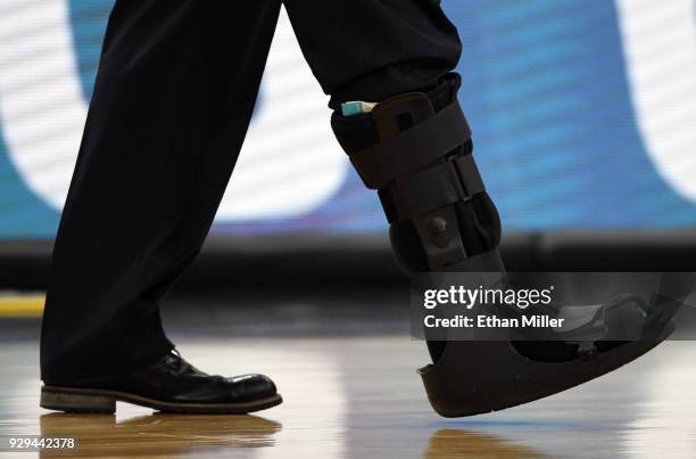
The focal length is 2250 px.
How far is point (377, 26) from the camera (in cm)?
266.2
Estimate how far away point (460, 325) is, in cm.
272.6
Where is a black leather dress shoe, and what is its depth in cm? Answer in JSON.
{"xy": [164, 392], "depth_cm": 292.3}
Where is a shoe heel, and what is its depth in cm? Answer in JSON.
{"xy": [76, 400], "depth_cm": 291.7}
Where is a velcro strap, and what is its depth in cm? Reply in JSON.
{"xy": [413, 147], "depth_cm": 270.5}
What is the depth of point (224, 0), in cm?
288.7
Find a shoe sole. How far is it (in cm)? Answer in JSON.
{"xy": [110, 400], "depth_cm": 292.8}
